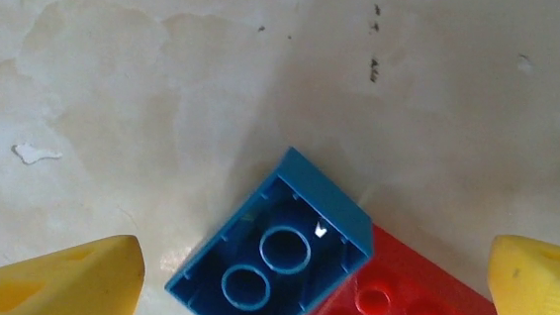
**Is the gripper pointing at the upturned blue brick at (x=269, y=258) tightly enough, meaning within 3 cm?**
yep

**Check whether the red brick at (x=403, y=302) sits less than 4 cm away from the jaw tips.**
yep

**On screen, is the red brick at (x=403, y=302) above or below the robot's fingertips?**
below

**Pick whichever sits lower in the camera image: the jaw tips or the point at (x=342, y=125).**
the jaw tips

